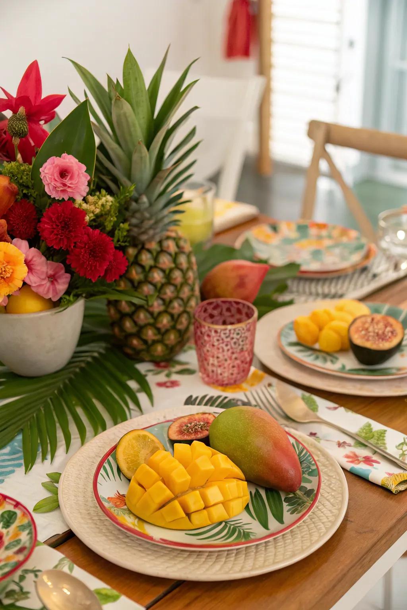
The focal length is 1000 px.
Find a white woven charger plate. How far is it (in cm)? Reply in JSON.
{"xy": [188, 559], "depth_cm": 103.3}
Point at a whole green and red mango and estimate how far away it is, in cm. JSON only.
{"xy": [257, 448], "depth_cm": 111.3}
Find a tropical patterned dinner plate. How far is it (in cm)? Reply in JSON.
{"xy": [221, 533], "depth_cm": 106.0}
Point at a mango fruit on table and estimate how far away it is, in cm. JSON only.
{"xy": [187, 488], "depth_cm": 106.0}
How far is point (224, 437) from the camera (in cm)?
114.1
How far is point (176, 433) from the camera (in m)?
1.205
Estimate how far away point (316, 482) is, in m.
1.114
